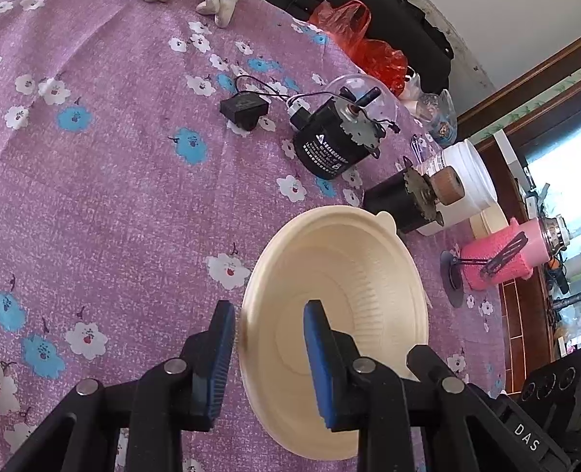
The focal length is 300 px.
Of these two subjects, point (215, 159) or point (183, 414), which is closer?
point (183, 414)

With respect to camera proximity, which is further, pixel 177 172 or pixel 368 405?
pixel 177 172

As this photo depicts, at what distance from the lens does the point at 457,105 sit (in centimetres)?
149.8

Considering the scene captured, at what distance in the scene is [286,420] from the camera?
0.121 meters

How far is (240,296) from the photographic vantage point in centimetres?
17.0

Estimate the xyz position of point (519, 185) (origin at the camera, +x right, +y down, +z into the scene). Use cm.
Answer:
(98.3, -20.5, 98.0)

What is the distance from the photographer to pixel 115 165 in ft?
0.489

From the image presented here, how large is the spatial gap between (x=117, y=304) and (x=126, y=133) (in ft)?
0.350

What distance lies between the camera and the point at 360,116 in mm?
237

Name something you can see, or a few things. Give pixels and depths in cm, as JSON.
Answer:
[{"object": "bench", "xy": [76, 195], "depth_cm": 12.8}, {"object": "bowl", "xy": [347, 272], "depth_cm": 20.7}]

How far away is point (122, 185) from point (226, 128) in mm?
96

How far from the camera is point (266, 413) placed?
0.110 metres

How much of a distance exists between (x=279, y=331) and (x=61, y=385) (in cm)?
12.9

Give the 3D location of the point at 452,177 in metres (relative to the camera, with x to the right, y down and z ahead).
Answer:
(0.148, -0.052, 0.240)

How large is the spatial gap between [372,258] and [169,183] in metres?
0.141

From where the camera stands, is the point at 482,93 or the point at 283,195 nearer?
the point at 283,195

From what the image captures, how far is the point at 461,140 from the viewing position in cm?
141.7

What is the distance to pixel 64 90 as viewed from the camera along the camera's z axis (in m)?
0.136
